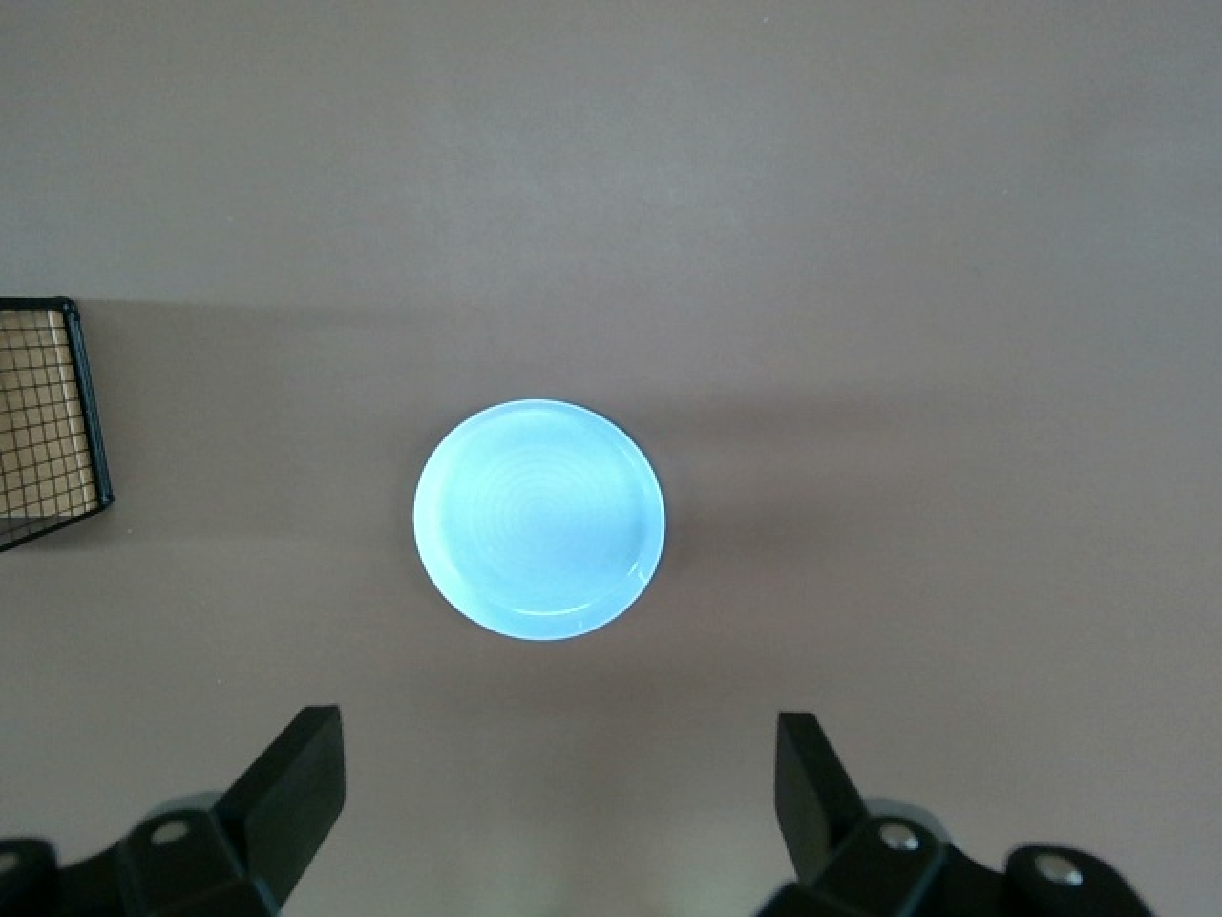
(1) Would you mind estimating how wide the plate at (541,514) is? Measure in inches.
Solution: 7in
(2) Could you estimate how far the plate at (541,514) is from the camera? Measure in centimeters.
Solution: 56cm
